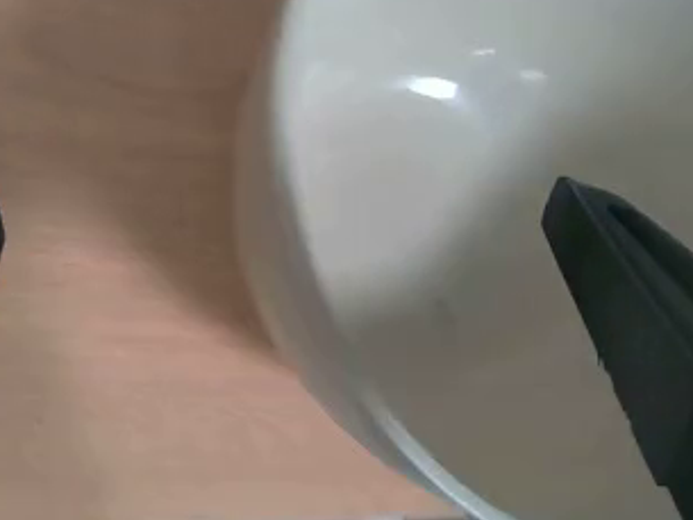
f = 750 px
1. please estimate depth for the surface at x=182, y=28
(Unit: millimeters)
156
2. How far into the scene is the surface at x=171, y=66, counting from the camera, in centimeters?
15.3
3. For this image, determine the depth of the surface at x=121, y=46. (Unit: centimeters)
14.7
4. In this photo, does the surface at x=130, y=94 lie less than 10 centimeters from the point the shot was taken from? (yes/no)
no
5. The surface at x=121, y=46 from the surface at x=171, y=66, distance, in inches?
0.5
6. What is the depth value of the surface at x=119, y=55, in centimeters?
14.7
